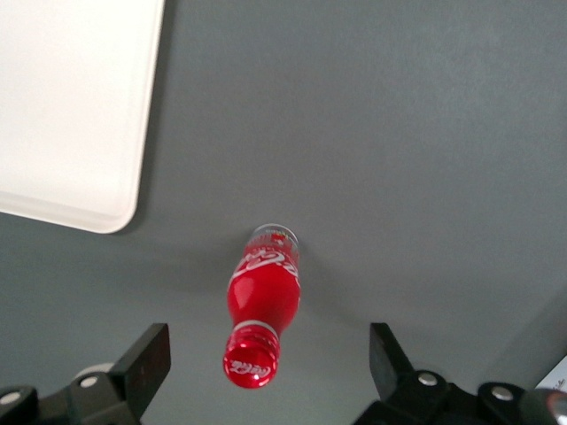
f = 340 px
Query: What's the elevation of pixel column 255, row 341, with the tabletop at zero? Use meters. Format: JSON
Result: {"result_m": 0.184}
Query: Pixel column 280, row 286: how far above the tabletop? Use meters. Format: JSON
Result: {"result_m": 0.127}
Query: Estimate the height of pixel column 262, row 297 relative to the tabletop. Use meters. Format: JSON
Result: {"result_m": 0.141}
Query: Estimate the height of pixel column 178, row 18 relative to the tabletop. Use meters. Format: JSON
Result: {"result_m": 0.000}
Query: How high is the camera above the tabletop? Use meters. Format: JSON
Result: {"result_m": 0.333}
